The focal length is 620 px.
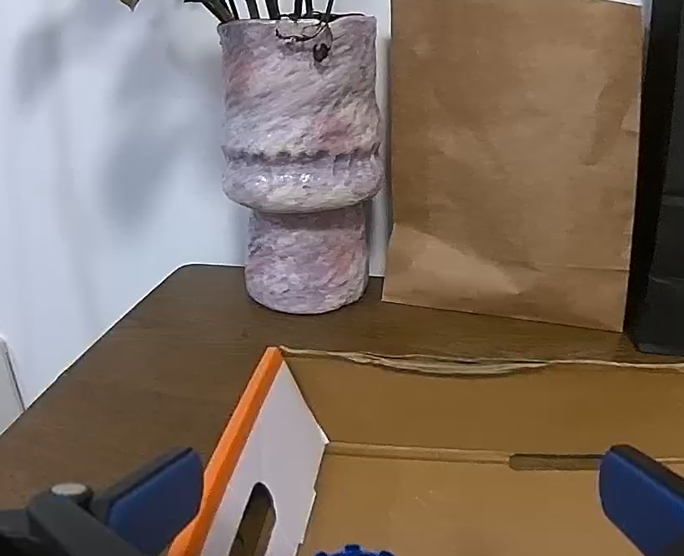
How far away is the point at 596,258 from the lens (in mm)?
480

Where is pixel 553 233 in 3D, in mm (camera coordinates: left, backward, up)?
(-171, -485, 37)

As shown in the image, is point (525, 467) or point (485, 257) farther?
point (485, 257)

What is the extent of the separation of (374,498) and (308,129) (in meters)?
0.268

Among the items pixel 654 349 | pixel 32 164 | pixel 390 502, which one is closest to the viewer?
pixel 390 502

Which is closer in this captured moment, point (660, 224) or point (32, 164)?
point (660, 224)

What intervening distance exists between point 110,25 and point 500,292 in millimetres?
483

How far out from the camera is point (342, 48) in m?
0.445

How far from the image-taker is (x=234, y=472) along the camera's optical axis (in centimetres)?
25.8

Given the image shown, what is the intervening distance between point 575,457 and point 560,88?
0.282 m

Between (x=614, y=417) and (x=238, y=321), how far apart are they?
31.7cm

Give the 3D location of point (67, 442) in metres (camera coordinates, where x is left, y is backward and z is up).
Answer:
(0.184, -0.375, -0.106)

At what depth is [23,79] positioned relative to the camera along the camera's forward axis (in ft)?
2.125

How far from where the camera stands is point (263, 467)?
0.924 feet

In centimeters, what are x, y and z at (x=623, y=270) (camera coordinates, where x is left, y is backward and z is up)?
(-23.2, -47.8, 0.8)

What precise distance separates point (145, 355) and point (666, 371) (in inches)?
14.78

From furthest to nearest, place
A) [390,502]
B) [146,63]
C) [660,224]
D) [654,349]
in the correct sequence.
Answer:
[146,63], [654,349], [660,224], [390,502]

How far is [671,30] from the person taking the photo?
391 mm

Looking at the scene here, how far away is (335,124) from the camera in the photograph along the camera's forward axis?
0.462 meters

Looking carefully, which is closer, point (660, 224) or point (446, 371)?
point (446, 371)

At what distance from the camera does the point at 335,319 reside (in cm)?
52.6

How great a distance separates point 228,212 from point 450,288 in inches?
10.01

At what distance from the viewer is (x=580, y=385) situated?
324mm
